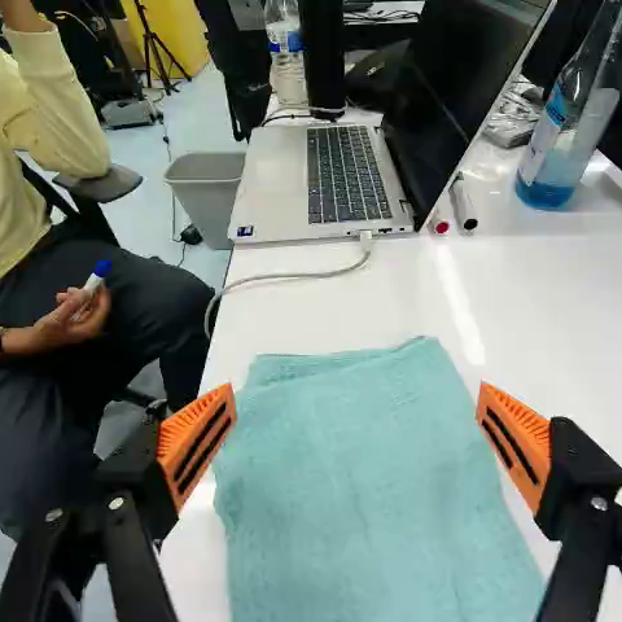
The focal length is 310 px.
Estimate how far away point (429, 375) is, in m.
0.25
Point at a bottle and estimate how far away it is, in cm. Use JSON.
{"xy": [566, 122], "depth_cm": 33.8}
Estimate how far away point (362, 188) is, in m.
0.42
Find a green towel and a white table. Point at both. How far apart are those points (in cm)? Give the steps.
Green towel: at (366, 480), depth: about 20.0 cm
White table: at (547, 312), depth: about 30.2 cm
Difference across the image: about 21.5 cm
Depth difference = 30.2 - 20.0 = 10.2 cm
Straight-line distance = sqrt(difference across the image^2 + depth difference^2) = sqrt(21.5^2 + 10.2^2) = 23.8 cm
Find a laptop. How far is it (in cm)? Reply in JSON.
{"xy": [347, 174], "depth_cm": 44.4}
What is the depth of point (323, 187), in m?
0.42
